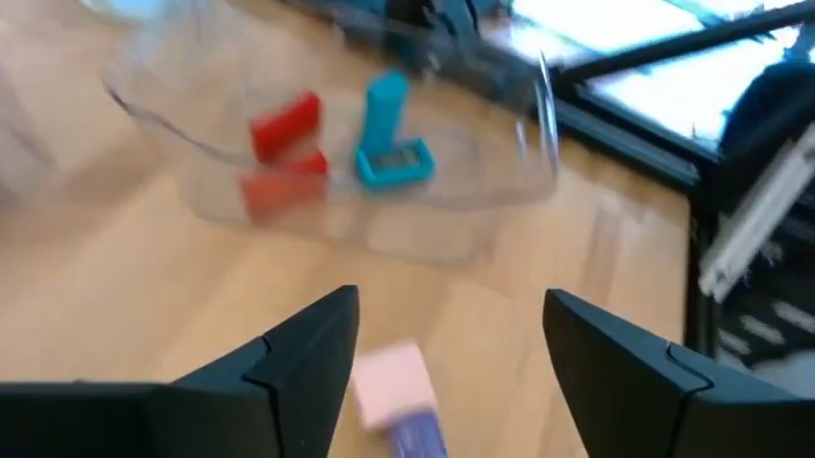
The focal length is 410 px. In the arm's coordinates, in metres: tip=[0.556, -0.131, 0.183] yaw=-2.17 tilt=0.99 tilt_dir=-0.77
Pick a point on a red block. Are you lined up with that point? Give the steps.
Red block: pixel (284, 127)
Where the gripper would land if lowered straight down: (361, 423)
Gap right in the image: about -0.079 m
Gap up in the image: about 0.208 m
Image right, in the arm's axes = (cos(yaw), sin(yaw)) = (cos(-2.17), sin(-2.17)) = (-0.564, -0.826)
Image up, in the arm's axes = (-sin(yaw), cos(yaw)) = (0.826, -0.564)
Move = gap right * image right + gap up * image up = -0.079 * (-0.564, -0.826) + 0.208 * (0.826, -0.564) = (0.216, -0.052) m
New position = tip + move = (0.556, -0.131) + (0.216, -0.052) = (0.772, -0.183) m
Length of the move = sqrt(0.216^2 + (-0.052)^2) = 0.222 m
Lined up (within 0.02 m)? 0.222 >= 0.02, so no
